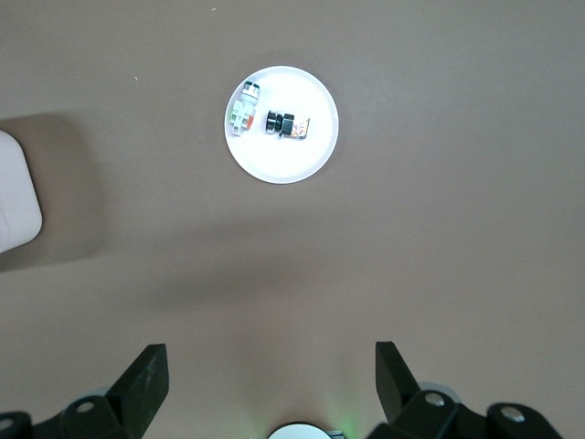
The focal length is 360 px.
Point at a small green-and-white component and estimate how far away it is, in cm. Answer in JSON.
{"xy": [243, 110], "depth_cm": 55.1}
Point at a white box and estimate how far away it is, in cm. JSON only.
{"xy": [14, 206], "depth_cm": 54.9}
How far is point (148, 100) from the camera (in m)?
0.586
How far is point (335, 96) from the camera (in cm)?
57.8
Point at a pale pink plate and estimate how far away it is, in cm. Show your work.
Pixel: (283, 167)
Opposite edges: (281, 66), (281, 184)
Size in pixels = 184 - 66 = 118 px
Physical size ≈ 18.8 cm
Depth = focal length * physical size / size in pixels = 360 * 18.8 / 118 = 57.4 cm
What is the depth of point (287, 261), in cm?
63.2
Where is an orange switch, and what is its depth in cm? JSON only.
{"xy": [286, 124], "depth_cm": 57.2}
